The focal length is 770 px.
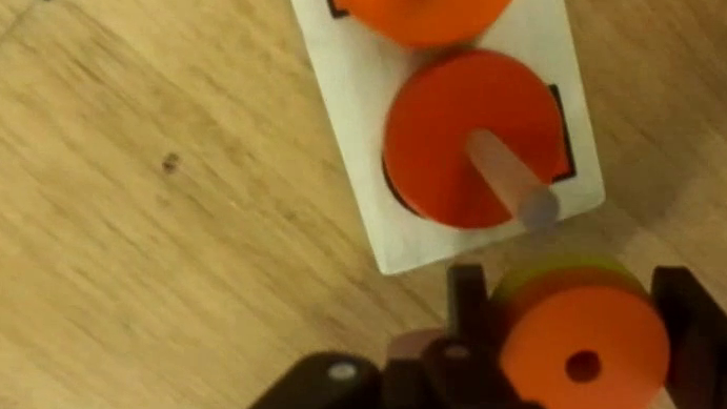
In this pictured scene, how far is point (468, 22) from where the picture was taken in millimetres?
137

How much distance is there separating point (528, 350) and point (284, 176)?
0.216 ft

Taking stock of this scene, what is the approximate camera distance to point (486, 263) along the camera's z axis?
18.3cm

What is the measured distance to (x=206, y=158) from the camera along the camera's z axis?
0.563 feet

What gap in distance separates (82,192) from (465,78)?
86 mm

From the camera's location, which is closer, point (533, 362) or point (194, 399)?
point (533, 362)

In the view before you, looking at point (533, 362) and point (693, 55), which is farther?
point (693, 55)

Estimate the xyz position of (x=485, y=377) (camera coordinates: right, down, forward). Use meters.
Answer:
(0.019, 0.027, 0.118)

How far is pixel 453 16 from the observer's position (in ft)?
0.446

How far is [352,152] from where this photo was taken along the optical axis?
162 mm

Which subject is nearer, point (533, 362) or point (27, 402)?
point (533, 362)

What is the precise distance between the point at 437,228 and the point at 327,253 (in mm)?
28

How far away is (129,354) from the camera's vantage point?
7.20 inches

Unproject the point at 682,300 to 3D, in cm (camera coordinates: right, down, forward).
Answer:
(6.2, 1.9, 14.6)

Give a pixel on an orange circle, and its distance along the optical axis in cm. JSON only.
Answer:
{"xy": [598, 401], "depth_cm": 15.2}

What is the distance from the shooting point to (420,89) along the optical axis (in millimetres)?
149

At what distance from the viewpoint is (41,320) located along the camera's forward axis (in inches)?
7.04

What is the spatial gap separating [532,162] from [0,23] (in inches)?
4.34
